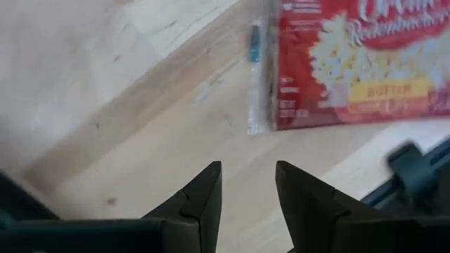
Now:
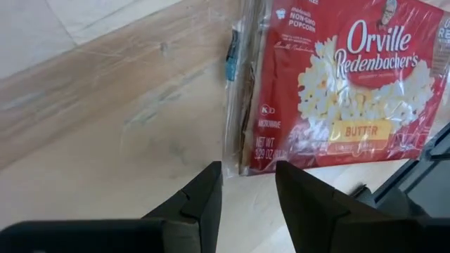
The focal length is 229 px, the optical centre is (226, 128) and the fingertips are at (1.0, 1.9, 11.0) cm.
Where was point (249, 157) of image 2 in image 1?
[275, 117]
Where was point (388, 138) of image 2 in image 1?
[428, 95]
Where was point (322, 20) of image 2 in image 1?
[327, 2]
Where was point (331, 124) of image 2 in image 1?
[350, 86]
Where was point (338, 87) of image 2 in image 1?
[353, 54]
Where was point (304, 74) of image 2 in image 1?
[314, 47]
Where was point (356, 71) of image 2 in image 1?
[375, 36]
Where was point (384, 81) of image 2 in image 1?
[411, 41]
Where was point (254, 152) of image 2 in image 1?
[279, 113]
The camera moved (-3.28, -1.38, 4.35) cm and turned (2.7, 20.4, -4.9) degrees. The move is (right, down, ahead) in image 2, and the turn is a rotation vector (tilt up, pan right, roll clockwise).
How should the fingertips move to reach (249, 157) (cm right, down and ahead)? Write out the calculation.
Match in image 1: (275, 117)
Lens distortion: small
With the camera's turn undone = (275, 117) rotated by (-2.7, -20.4, 4.9) degrees = (193, 129)
Shift in x = 193 − 249 = -56 px
Pixels from centre = 193 − 226 = -33 px
Depth = (focal length × move right − pixels from centre × move ahead) ÷ shift = (229 × (-3.28) − (-33) × 4.35) ÷ (-56) = (-751.12 − (-143.55)) ÷ (-56) = -607.57 ÷ (-56) = 10.8 cm
Right of the camera = (x − centre x) × depth ÷ focal length = (249 − 226) × 10.8 ÷ 229 = 1.1 cm
Down from the camera = (y − centre y) × depth ÷ focal length = (157 − 128) × 10.8 ÷ 229 = 1.4 cm
From the fingertips = (right, down, depth) − fingertips = (1.1, 1.4, 10.8) − (1.0, 1.9, 11.0) = (0.1, -0.5, -0.2) cm
Would the fingertips close on that exact spot? yes
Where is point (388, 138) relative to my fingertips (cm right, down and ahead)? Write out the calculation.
Match in image 1: (428, 95)
Lens distortion: small
With the camera's turn undone = (428, 95) rotated by (-2.7, -20.4, 4.9) degrees = (315, 122)
Shift in x = 315 − 388 = -73 px
Pixels from centre = 315 − 226 = 89 px
Depth = (focal length × move right − pixels from centre × move ahead) ÷ shift = (229 × (-3.28) − 89 × 4.35) ÷ (-73) = (-751.12 − 387.15) ÷ (-73) = -1138.27 ÷ (-73) = 15.6 cm
Right of the camera ≈ 11.2 cm
Down from the camera ≈ 0.7 cm
From the fingertips = (right, down, depth) − fingertips = (11.2, 0.7, 15.6) − (1.0, 1.9, 11.0) = (10.2, -1.2, 4.6) cm
Would the fingertips close on that exact spot? no
